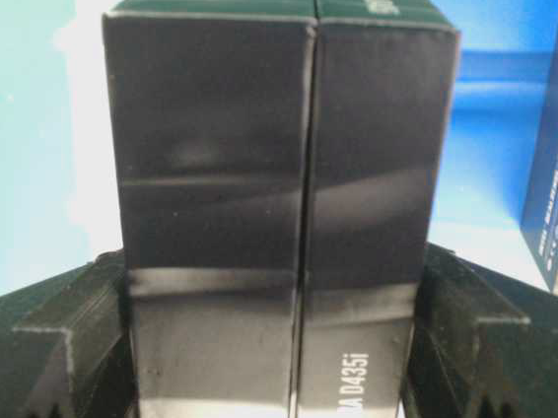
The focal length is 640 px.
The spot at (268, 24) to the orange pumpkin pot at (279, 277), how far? I can't find the orange pumpkin pot in this picture.
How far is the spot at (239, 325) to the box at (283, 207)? 0.025 metres
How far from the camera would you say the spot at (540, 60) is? 0.356 metres
